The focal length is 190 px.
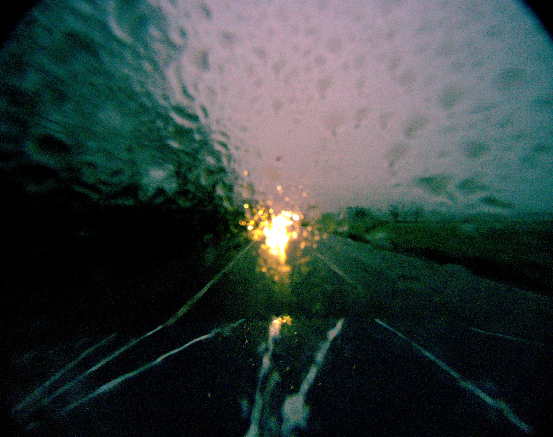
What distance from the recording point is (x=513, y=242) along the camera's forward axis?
22.9 m

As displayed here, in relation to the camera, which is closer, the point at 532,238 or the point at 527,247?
the point at 527,247

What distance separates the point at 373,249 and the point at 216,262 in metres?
8.12

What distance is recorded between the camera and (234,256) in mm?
9208

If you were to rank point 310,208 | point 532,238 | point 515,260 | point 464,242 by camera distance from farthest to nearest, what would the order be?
1. point 532,238
2. point 464,242
3. point 515,260
4. point 310,208

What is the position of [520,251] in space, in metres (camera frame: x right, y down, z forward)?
(21.06, 2.70, 16.84)

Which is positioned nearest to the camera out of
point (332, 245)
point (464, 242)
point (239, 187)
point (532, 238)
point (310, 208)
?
point (310, 208)

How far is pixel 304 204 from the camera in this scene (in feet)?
8.77

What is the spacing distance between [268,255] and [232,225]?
18.2 meters

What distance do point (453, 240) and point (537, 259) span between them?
11.9m

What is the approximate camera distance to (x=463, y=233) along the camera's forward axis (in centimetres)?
3540

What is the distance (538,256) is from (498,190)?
74.4ft

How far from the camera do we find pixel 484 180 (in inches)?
71.7

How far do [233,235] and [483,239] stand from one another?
3306 cm

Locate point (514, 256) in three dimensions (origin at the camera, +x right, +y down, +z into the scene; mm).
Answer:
(18200, 2753, 14942)

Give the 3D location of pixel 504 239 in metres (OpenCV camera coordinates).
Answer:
(30.64, 2.53, 26.18)

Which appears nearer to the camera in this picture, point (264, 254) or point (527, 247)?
point (264, 254)

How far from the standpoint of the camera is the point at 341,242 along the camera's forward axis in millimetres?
13058

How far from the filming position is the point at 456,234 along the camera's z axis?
113 ft

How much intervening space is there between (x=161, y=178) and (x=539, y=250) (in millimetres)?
37027

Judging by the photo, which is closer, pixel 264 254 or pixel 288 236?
pixel 264 254

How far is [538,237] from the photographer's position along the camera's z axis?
28890mm

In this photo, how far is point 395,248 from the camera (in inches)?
453
